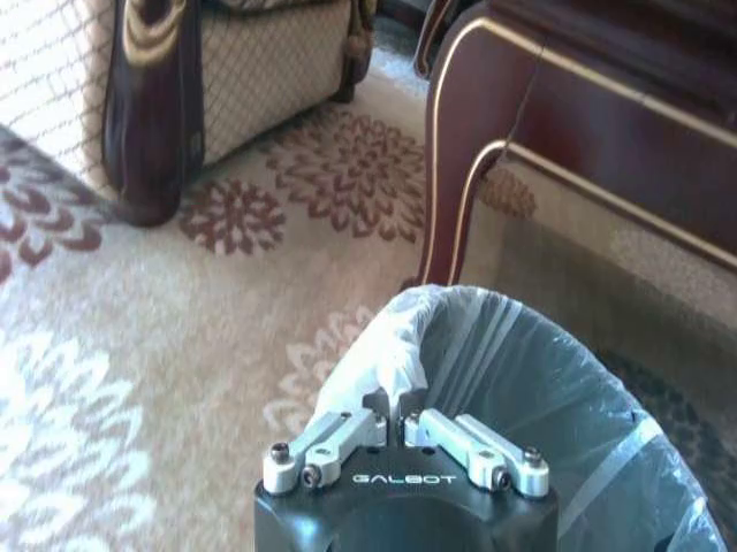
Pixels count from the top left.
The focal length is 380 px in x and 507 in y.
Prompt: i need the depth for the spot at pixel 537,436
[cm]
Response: 29.0

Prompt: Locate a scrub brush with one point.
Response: Scrub brush not found.

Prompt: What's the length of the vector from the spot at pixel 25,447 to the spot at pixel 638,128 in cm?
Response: 79.3

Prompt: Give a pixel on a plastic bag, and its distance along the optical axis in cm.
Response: 397,345, 23.3 cm

